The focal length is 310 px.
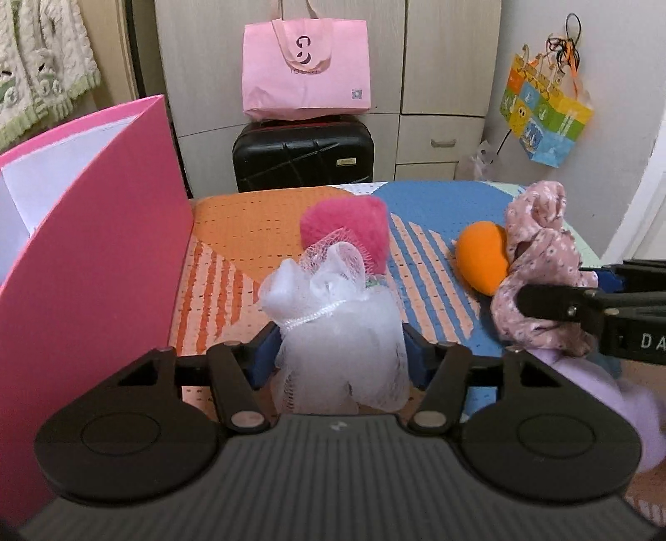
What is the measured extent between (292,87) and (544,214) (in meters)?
0.688

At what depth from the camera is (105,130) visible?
16.8cm

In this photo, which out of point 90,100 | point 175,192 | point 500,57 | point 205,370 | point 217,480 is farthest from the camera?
point 500,57

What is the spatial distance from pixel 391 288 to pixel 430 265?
0.119 ft

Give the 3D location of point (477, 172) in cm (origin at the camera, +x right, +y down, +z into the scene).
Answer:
(49.5, -29.9, 98.6)

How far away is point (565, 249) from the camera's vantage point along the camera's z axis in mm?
127

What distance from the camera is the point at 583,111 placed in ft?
1.579

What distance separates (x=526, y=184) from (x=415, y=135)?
1.325 feet

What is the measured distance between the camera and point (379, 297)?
137 millimetres

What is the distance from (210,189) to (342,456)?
103.3 centimetres

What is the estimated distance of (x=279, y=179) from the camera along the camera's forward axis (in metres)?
0.740

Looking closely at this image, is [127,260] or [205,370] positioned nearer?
[205,370]

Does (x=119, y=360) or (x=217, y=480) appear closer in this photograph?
(x=217, y=480)

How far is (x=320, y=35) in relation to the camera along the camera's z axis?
630 millimetres

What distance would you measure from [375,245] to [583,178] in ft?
2.403

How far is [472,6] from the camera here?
26.05 inches

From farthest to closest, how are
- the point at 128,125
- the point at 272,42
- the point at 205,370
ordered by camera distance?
the point at 272,42 > the point at 128,125 > the point at 205,370

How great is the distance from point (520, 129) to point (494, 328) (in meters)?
0.734

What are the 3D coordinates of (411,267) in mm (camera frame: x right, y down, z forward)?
(51, 7, 207)

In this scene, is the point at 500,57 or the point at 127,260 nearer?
the point at 127,260

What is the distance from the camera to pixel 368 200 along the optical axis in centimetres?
19.9

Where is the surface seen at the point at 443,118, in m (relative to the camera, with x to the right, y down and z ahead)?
(0.364, -0.474, 0.943)

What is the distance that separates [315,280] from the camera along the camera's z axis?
14.0 cm
